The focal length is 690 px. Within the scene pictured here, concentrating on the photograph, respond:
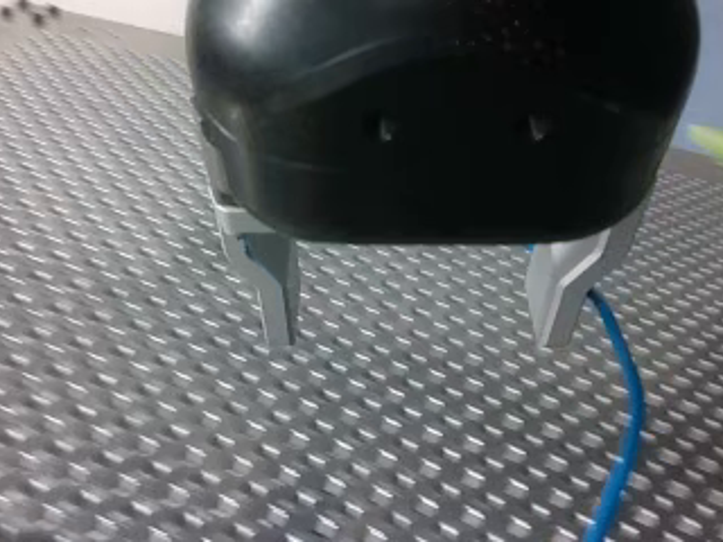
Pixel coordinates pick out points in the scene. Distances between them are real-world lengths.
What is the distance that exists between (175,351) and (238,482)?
0.269 feet

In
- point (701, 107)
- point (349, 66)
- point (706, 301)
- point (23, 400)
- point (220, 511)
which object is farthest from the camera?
point (701, 107)

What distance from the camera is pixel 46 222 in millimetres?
398

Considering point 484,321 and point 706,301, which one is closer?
point 484,321

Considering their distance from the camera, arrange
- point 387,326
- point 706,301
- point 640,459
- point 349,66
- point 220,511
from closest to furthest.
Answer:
point 349,66
point 220,511
point 640,459
point 387,326
point 706,301

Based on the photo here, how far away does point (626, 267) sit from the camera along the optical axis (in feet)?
1.548

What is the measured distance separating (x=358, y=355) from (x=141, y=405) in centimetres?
11.1

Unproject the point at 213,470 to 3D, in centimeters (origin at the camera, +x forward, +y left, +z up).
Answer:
(28.4, 6.1, -8.3)

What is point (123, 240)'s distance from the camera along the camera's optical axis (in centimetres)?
39.8

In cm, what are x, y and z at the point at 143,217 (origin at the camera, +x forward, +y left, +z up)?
(42.0, 13.3, 3.2)

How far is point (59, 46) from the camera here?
60.3 cm

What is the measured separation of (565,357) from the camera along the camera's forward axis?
383 millimetres

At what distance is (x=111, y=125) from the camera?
19.90 inches

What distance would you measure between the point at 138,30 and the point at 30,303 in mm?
409

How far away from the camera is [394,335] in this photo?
1.228ft

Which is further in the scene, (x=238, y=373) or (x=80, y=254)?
(x=80, y=254)

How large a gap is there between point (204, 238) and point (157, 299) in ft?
0.208

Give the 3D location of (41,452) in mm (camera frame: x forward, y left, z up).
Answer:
(276, 128, -73)

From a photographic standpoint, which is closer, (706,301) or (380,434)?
(380,434)

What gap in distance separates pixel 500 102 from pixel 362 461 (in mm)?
247

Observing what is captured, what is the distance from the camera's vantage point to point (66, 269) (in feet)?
1.209

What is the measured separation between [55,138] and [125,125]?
5.2 cm

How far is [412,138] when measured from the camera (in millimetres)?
81
